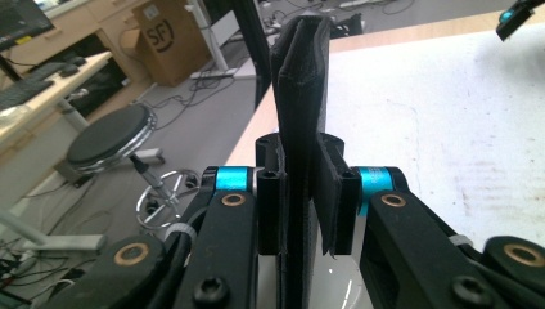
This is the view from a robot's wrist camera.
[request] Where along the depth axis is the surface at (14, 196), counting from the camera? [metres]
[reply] Depth: 1.269 metres.
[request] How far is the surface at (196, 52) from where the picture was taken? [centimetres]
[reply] Its depth is about 247.6 centimetres.
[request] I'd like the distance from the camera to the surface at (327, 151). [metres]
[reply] Depth: 0.094 metres.
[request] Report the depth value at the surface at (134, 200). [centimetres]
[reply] 148.1 centimetres.
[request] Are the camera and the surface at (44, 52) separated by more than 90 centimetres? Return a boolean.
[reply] True
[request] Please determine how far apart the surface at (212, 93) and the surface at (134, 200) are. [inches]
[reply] Somewhere around 39.2 inches.
